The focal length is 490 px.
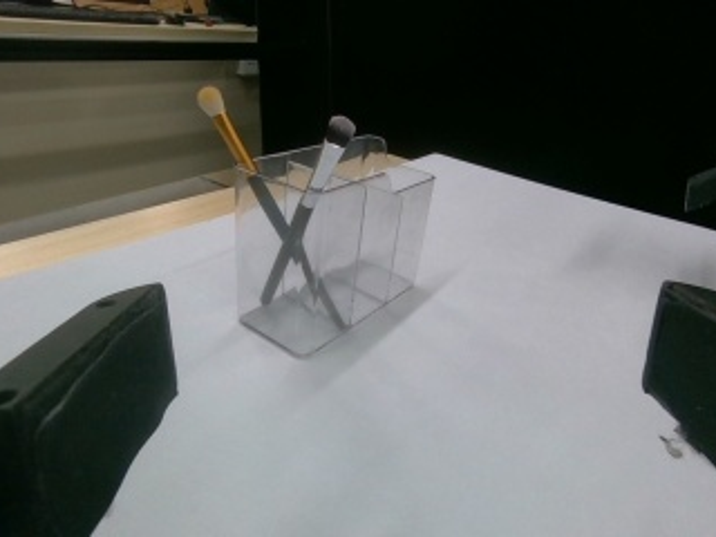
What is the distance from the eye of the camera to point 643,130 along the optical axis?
1.047m

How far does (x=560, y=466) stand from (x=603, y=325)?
0.150 metres

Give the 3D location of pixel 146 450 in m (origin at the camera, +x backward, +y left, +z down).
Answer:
(-0.213, 0.093, 0.080)

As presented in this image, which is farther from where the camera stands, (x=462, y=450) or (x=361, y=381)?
(x=361, y=381)

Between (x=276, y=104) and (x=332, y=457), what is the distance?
1347 mm

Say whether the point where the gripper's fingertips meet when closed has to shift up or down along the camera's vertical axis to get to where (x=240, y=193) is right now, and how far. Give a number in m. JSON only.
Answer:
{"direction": "up", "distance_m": 0.048}

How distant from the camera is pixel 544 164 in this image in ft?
3.930

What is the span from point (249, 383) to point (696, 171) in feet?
3.632

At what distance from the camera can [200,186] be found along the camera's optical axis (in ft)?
6.959

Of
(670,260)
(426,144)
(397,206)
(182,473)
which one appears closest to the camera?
(182,473)

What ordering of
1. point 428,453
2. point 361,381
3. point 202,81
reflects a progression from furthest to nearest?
point 202,81 → point 361,381 → point 428,453

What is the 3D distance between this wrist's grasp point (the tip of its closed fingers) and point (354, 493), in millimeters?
128

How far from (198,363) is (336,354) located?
78 mm

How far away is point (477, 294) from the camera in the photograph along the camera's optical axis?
369mm

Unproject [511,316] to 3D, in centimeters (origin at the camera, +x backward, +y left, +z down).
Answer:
(-34.4, -10.9, 3.4)

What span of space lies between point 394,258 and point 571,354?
13.0cm

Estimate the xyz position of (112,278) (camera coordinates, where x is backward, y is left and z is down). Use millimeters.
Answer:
(-334, 169, 7)

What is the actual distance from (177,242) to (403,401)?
0.233 meters

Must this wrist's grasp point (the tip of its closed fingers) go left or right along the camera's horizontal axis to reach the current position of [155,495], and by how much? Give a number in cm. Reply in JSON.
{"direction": "left", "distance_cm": 9.2}

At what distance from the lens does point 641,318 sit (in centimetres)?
36.0

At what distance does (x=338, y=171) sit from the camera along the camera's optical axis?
335mm

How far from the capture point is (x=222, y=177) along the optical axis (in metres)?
2.180

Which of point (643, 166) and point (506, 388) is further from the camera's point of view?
point (643, 166)

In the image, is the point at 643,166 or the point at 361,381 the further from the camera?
the point at 643,166

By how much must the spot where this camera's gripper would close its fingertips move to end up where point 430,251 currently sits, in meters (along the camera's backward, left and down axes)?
(-0.310, -0.053, -0.022)

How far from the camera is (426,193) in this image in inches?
12.75

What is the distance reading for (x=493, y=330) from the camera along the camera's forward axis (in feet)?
1.070
